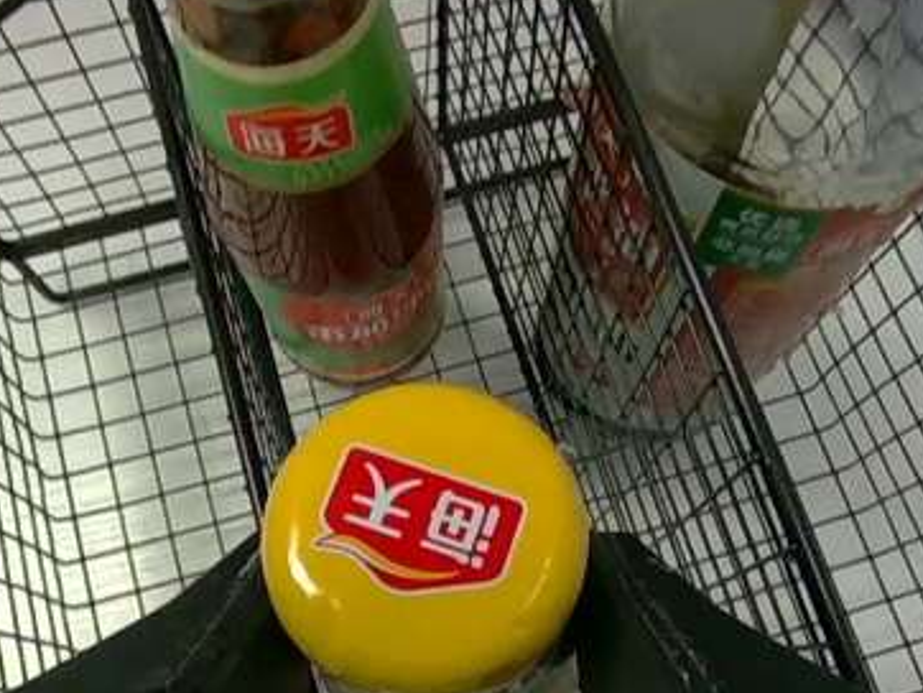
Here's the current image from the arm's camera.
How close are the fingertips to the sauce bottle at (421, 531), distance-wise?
49 mm.
